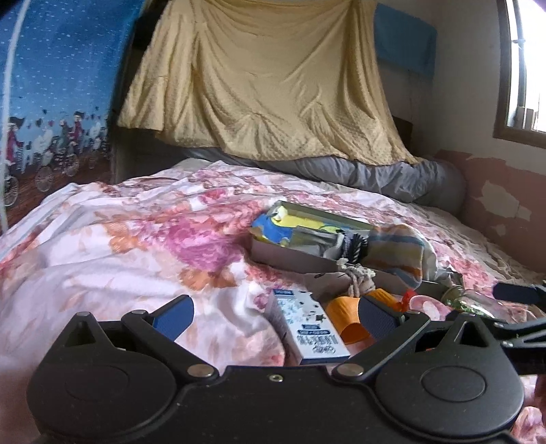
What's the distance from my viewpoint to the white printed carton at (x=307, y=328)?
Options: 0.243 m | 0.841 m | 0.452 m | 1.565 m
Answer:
0.243 m
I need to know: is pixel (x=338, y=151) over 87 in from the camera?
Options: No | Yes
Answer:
No
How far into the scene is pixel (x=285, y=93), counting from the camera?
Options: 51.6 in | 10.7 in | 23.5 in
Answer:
51.6 in
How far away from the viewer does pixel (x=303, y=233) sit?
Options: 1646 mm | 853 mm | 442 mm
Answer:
442 mm
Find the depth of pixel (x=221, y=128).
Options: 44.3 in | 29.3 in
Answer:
44.3 in
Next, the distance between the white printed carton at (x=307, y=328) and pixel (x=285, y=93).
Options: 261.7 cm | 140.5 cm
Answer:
140.5 cm
